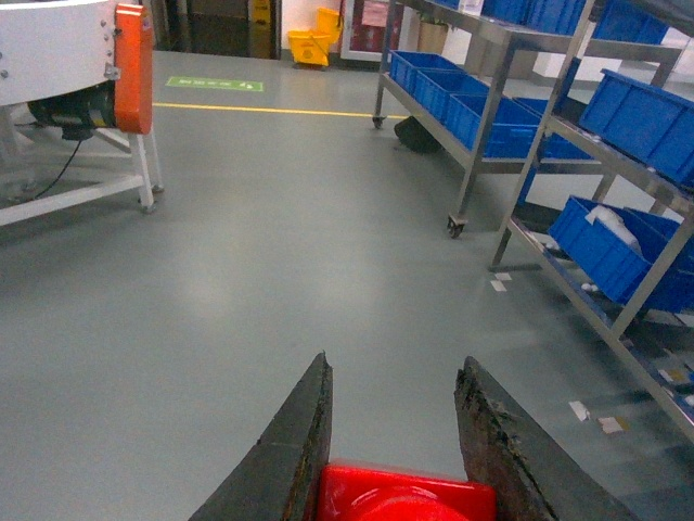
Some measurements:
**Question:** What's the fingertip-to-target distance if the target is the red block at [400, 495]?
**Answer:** Around 3.1 centimetres, I'd say.

